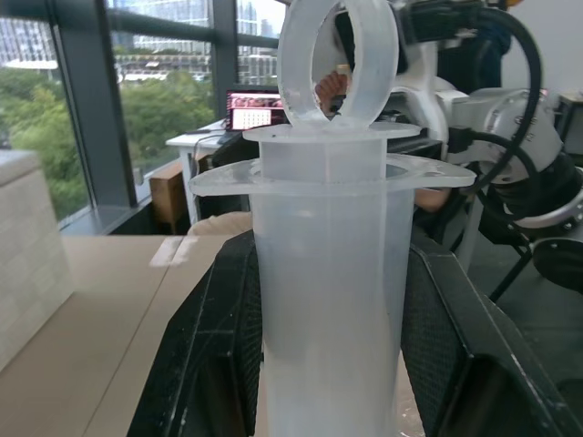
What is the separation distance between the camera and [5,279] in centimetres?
36.3

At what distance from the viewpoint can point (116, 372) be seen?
0.336 meters

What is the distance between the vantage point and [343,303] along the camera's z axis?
0.077m

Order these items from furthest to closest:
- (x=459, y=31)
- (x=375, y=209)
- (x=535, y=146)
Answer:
(x=535, y=146), (x=459, y=31), (x=375, y=209)

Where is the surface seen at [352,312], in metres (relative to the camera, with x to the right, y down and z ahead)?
(0.013, 0.020, 0.078)

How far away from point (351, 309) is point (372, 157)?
3.3 cm

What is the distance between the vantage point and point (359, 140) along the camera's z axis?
0.236 feet

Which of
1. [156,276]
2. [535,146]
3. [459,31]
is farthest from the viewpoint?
[156,276]

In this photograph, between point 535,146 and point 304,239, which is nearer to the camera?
point 304,239

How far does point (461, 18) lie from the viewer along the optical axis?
0.181 m

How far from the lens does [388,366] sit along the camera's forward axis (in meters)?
0.088

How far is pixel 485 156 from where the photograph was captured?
0.249 metres

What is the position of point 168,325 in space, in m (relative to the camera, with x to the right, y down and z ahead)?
(-0.022, 0.019, 0.065)

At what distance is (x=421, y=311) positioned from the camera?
7.6 centimetres

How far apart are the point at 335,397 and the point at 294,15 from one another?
0.087 meters

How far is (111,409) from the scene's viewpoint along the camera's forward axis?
302 mm

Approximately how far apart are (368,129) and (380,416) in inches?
2.85

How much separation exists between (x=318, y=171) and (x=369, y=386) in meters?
0.054

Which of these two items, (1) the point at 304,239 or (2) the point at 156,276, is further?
(2) the point at 156,276

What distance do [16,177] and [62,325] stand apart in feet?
0.544

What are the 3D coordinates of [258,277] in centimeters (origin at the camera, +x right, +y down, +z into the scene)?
(-0.8, 1.4, 8.5)

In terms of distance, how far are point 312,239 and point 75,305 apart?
0.439 m

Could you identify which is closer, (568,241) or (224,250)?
(224,250)
